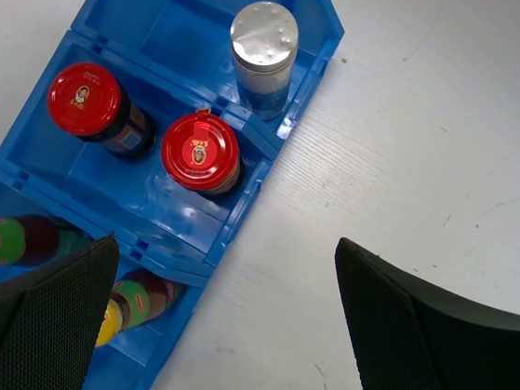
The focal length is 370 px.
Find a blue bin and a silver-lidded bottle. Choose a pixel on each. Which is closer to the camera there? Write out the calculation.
Blue bin: pixel (161, 44), depth ~ 46.2 cm
Silver-lidded bottle: pixel (264, 30), depth ~ 29.9 cm
Compare the depths: 29.9 < 46.2
Closer to the camera: silver-lidded bottle
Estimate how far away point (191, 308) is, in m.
0.383
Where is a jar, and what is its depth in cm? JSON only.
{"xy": [90, 106], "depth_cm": 31.8}
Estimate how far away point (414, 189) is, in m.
0.431
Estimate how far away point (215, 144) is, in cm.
30.7
